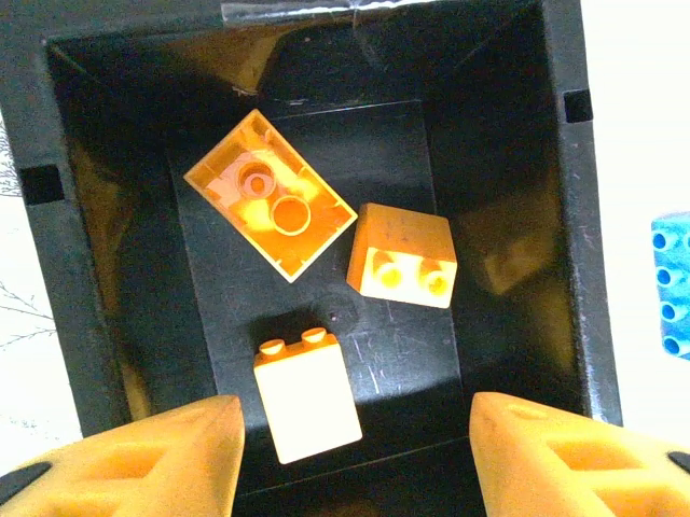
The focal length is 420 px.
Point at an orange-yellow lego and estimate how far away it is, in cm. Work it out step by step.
Location: (254, 178)
Endpoints: (220, 143), (325, 248)
Apparent span = √((325 - 220)² + (248 - 143)²) = 148 px
Actual span ≈ 4.7 cm
Depth = focal length · actual span / apparent span = 420 · 4.7 / 148 = 13.3 cm
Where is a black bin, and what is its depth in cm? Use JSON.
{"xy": [444, 108], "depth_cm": 14.8}
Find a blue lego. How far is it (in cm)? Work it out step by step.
Location: (670, 228)
Endpoints: (671, 214), (671, 353)
Apparent span = 353 - 214 = 139 px
Actual span ≈ 6.2 cm
Depth = focal length · actual span / apparent span = 420 · 6.2 / 139 = 18.7 cm
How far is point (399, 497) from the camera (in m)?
0.157
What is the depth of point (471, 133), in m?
0.133
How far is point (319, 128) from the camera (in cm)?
15.8
